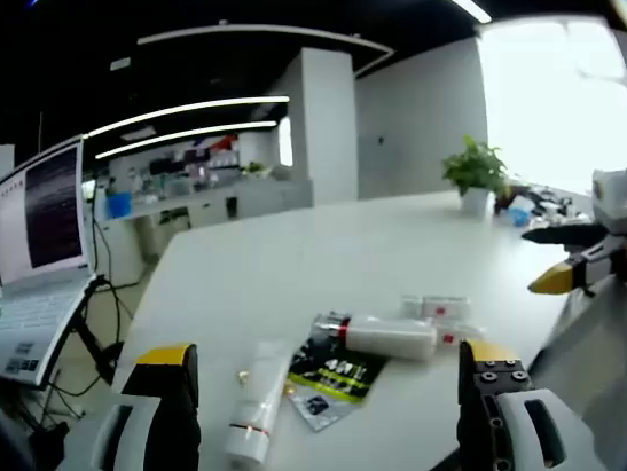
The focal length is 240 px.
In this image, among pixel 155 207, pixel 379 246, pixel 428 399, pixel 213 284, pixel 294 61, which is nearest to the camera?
pixel 428 399

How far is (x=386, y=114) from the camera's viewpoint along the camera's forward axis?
304.2 centimetres

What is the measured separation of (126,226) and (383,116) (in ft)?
11.644

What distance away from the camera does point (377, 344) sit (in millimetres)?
280

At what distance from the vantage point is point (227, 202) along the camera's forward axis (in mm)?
2273

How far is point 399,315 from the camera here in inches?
14.58

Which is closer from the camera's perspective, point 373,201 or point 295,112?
point 373,201

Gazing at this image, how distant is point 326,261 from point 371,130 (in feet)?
10.966

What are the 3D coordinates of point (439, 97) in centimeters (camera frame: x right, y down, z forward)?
(145.4, -162.5, 223.5)

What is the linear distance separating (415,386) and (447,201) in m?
1.293

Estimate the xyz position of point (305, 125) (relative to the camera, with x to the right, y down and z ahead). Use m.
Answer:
(-0.101, -1.298, 2.669)

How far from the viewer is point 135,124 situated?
3727 mm

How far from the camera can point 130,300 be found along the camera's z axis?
1760mm

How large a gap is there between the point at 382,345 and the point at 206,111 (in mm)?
5651

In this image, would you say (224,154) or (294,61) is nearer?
(294,61)

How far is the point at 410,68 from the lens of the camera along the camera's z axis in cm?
242.4

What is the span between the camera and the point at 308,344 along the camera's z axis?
0.326 m
